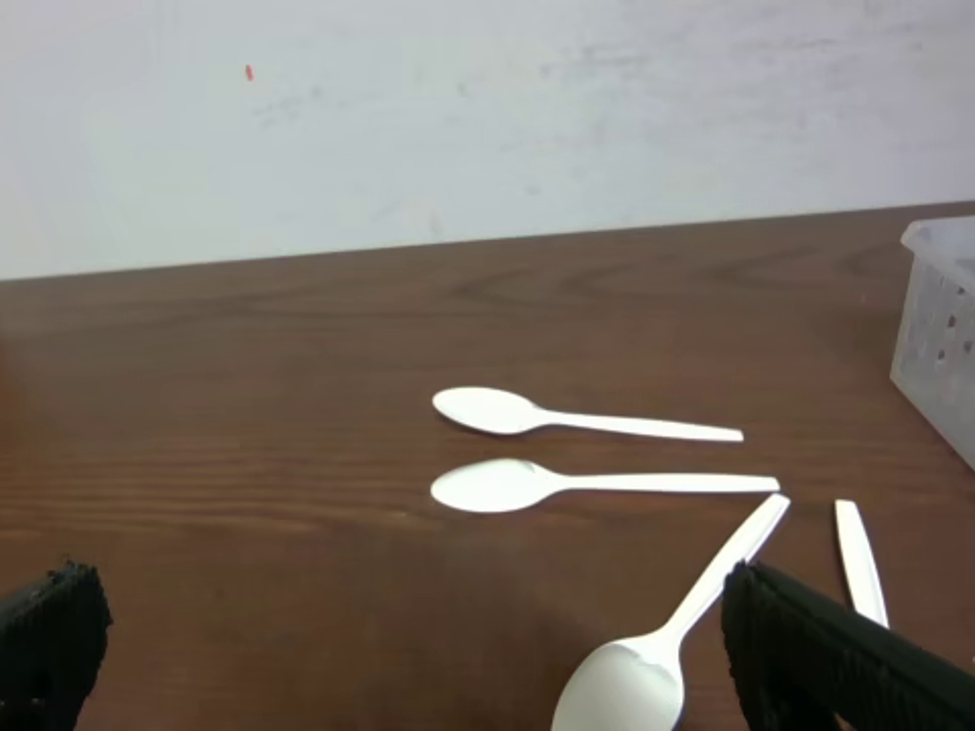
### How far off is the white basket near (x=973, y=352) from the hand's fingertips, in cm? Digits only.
33.0

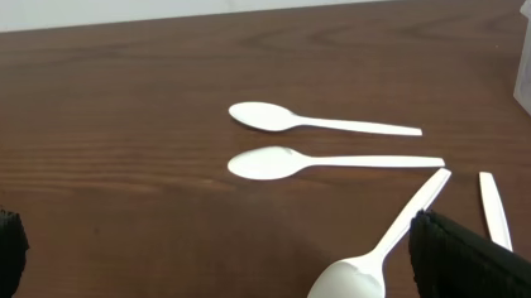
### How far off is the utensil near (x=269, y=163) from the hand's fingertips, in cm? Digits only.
25.3

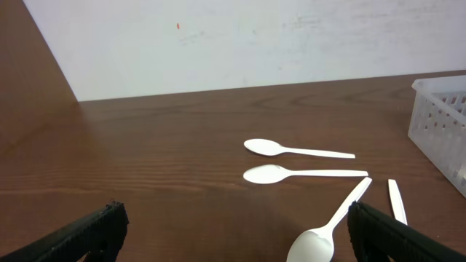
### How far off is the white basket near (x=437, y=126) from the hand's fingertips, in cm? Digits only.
33.0

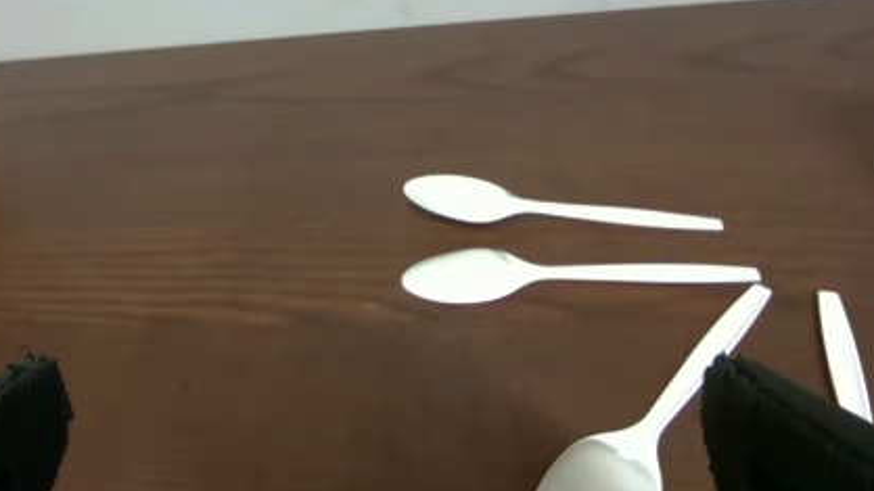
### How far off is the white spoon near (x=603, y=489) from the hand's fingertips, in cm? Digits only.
18.8

